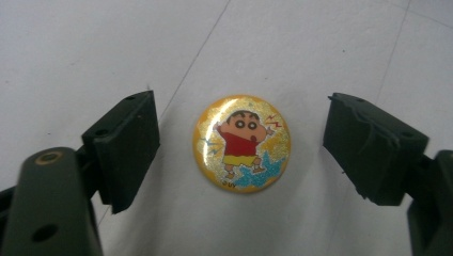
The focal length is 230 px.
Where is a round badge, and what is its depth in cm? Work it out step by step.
Pixel: (240, 134)
Edges: (193, 144), (290, 144)
Apparent span = 290 - 193 = 97 px
Actual span: about 4.3 cm
Depth = focal length * actual span / apparent span = 230 * 4.3 / 97 = 10.2 cm
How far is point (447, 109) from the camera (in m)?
0.12
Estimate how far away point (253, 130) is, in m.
0.10
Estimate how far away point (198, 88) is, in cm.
11.5
